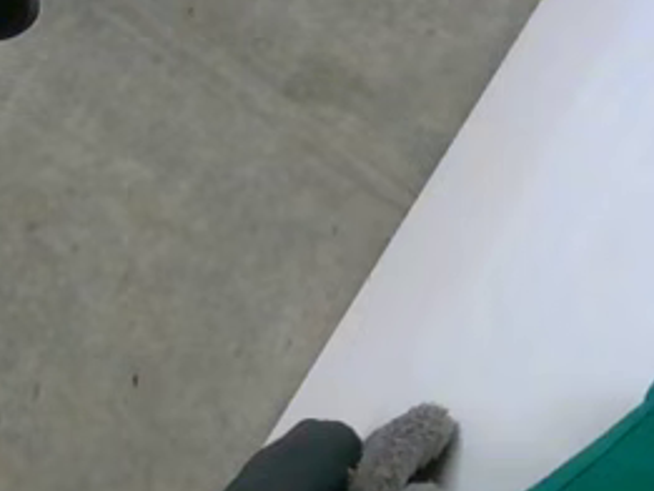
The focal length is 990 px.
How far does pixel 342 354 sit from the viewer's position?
645 mm

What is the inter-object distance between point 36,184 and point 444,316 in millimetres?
292

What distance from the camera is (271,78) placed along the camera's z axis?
68.5 cm

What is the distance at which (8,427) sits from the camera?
0.634 metres

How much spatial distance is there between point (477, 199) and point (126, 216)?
233 mm

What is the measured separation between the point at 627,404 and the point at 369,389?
240 millimetres

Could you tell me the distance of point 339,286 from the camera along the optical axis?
2.282ft

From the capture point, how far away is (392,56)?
70.9 centimetres

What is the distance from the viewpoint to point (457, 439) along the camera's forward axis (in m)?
0.417

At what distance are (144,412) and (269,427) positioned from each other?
8.8cm

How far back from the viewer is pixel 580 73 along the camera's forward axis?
1.828 feet

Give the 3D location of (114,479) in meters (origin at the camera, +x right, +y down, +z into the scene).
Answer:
(-0.145, 0.159, 0.652)

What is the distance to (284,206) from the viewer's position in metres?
0.686

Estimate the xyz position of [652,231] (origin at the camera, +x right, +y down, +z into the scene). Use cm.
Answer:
(12.4, -0.5, 38.0)

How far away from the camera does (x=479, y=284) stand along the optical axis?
1.642ft

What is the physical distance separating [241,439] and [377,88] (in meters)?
0.264

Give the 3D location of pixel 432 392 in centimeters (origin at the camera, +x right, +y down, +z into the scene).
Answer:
(5.0, 7.1, 47.3)

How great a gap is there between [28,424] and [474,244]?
31.7cm
